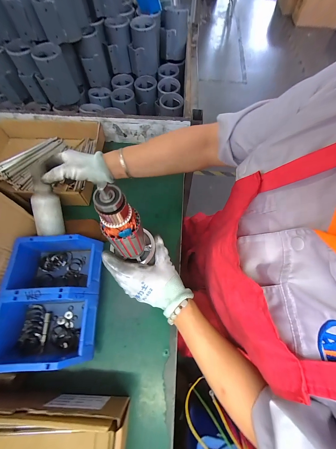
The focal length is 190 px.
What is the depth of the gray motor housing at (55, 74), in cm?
57.9
